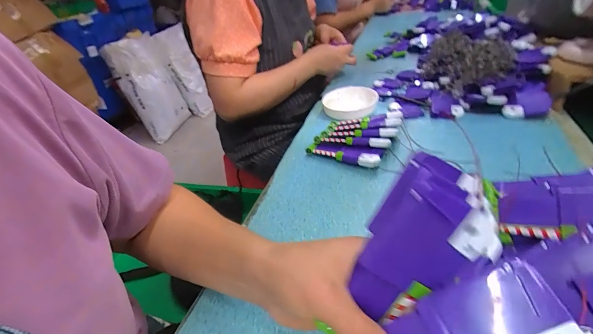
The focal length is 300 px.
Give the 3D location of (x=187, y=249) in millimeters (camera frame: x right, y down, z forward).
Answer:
(-98, 75, 272)

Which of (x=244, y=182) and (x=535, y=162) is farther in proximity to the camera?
(x=244, y=182)

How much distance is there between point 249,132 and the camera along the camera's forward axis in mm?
835

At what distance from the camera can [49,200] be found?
0.17 meters

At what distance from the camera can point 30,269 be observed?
154mm

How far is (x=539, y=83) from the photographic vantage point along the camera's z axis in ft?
1.98

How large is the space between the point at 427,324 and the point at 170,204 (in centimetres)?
25.9

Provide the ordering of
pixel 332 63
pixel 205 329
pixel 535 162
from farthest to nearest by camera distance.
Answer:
pixel 332 63, pixel 535 162, pixel 205 329

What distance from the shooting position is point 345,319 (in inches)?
6.85

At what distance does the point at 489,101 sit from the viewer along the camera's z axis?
0.56 metres

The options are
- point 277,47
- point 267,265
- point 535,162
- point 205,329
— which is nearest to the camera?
point 267,265

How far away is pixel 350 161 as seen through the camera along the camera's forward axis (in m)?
0.46

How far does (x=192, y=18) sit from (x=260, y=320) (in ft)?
1.98

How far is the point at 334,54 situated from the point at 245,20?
228mm

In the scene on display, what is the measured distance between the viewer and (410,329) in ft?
0.58

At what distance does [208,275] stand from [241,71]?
0.49 metres

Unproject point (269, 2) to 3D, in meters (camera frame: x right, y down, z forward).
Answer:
(-0.056, -0.341, 0.625)

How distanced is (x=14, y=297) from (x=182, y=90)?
8.968ft

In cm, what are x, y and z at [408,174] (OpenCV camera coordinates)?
(7.2, 0.5, 19.5)

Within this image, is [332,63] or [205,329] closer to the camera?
[205,329]

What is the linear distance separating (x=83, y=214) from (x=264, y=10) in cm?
56.4

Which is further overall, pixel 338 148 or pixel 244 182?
pixel 244 182

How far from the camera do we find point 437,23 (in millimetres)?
1112
